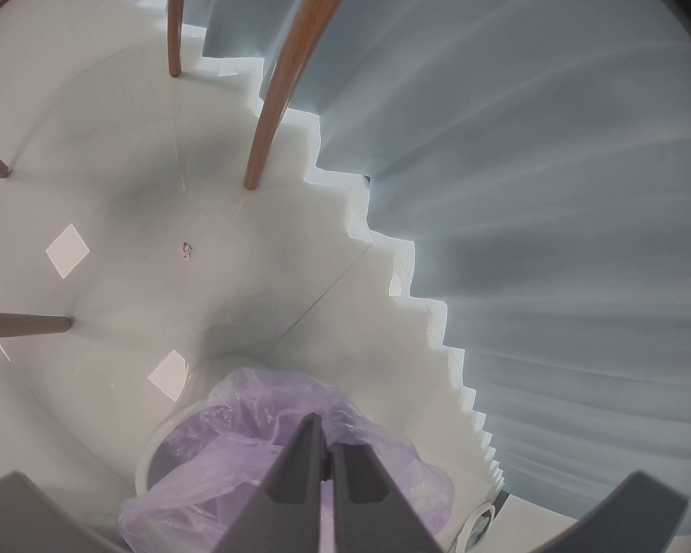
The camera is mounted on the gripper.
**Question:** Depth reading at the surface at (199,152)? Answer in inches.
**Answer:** Somewhere near 14.1 inches.

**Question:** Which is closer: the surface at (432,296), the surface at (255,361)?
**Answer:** Going with the surface at (255,361).

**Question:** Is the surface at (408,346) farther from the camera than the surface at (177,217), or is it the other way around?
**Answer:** My answer is the surface at (408,346).

